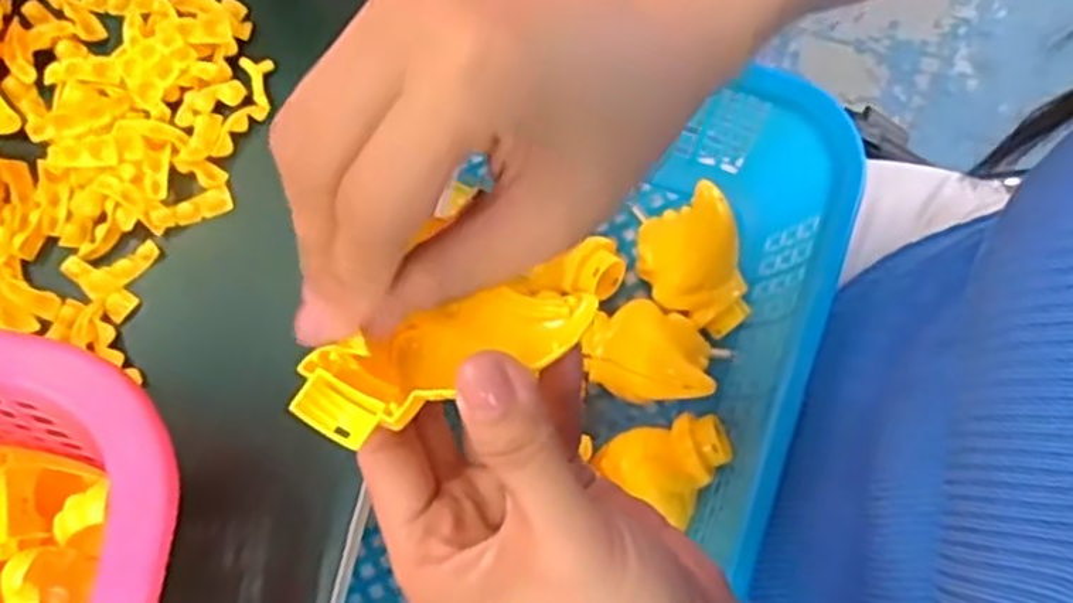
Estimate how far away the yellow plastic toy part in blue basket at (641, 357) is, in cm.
43.2
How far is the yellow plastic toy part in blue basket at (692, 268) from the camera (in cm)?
43.6
